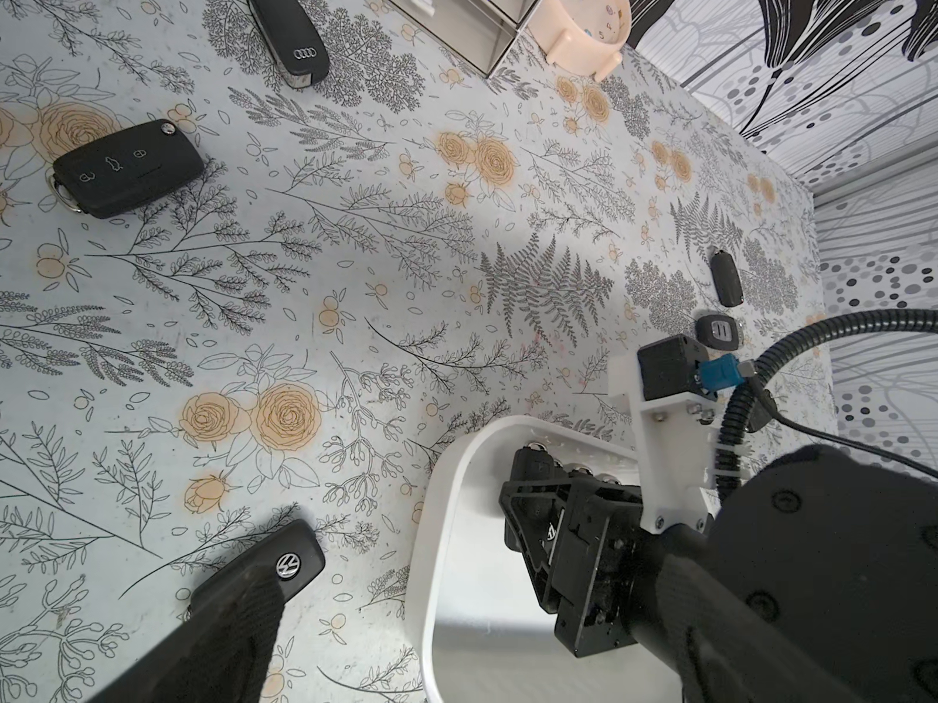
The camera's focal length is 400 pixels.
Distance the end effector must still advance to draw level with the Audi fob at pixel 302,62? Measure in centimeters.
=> 25.8
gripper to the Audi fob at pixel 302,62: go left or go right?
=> left
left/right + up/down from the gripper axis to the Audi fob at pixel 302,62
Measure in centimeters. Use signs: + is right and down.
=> (-10.8, -13.2)
